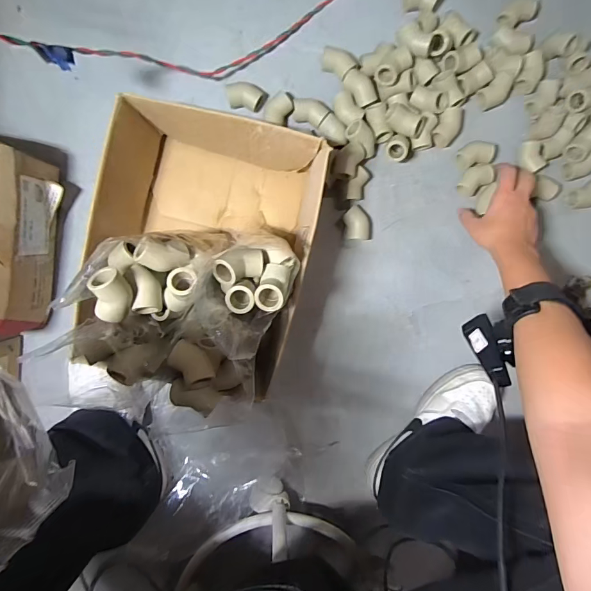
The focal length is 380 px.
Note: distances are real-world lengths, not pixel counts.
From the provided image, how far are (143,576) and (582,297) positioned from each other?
75.0cm

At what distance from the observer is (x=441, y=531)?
403mm

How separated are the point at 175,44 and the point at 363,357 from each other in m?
0.50

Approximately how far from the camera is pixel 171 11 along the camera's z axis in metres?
0.50

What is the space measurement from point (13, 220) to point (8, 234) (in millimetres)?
17

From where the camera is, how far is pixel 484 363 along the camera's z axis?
363mm

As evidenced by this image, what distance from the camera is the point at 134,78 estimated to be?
500 mm

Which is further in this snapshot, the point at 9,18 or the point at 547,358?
the point at 9,18

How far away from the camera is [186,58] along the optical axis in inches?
19.90

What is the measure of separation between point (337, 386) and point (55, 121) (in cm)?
53.2

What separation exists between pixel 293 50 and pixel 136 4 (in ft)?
0.70

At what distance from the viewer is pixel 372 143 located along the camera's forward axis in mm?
498

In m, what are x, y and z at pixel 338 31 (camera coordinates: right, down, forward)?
(0.059, -0.360, 0.513)

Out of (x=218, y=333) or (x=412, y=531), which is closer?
(x=218, y=333)

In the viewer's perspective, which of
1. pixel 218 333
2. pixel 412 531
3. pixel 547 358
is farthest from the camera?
pixel 412 531

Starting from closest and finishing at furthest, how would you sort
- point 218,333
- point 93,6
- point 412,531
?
point 218,333, point 412,531, point 93,6

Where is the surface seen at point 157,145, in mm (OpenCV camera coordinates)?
(-177, -193, 483)

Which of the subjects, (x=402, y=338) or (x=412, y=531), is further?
(x=402, y=338)

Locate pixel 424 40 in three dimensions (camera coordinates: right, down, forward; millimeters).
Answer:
(159, -315, 465)

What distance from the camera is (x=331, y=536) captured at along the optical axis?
49.5cm

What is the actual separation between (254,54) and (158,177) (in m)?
0.21

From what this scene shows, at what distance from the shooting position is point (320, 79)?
1.696ft

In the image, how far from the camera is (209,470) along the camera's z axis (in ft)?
1.69
